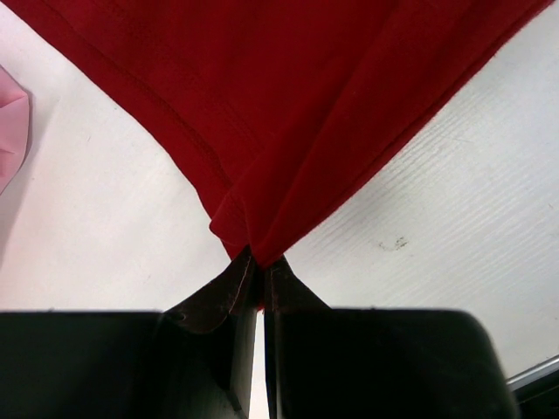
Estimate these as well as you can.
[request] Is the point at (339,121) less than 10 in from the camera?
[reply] Yes.
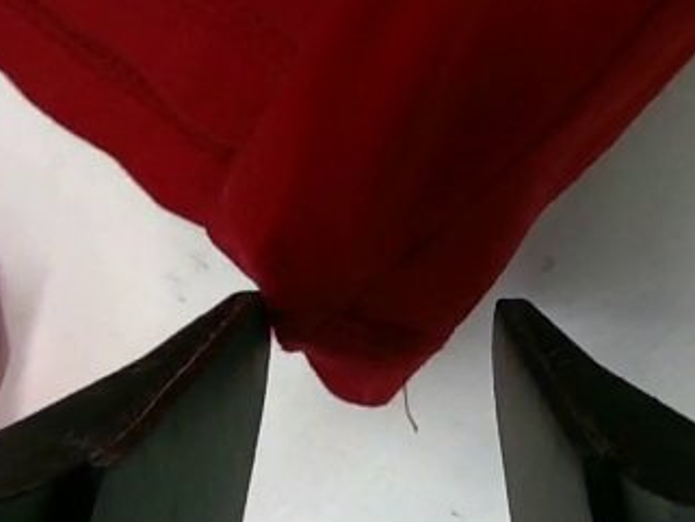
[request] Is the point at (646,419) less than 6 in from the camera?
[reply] Yes.
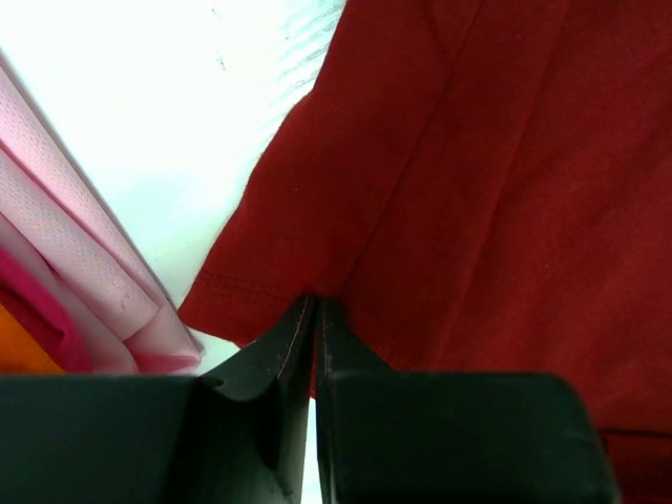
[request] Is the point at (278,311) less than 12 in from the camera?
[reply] Yes.
